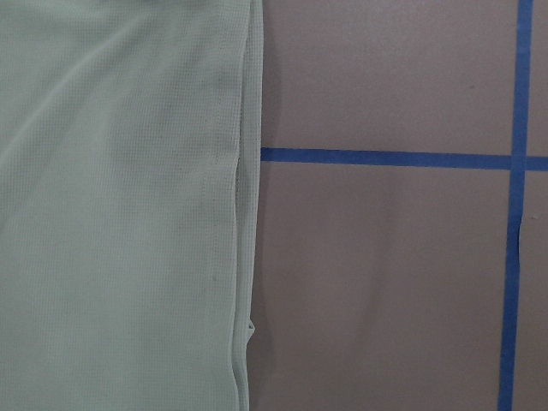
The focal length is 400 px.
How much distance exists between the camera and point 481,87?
0.28 meters

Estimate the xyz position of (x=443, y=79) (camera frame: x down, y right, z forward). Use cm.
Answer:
(-8.8, 11.8, 27.7)

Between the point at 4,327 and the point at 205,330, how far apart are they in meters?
0.15

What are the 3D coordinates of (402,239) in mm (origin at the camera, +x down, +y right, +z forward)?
(25, 89, 279)

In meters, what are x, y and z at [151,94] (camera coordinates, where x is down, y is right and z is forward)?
(-0.080, -0.090, 0.288)

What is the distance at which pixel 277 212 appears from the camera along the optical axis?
0.28 meters

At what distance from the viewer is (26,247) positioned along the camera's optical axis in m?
0.29

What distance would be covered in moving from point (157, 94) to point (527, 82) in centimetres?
26.1

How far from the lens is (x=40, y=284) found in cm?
29.1

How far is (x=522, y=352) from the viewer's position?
0.27m

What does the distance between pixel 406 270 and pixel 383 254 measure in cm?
1.9

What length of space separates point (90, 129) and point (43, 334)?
0.15 m

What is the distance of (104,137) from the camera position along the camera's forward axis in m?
0.29

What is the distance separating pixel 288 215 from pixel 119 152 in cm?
13.2

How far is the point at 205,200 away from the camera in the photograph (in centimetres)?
28.4

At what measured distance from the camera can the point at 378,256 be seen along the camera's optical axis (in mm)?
280

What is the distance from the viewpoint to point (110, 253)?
285 mm

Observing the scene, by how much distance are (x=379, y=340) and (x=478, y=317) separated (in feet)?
0.23
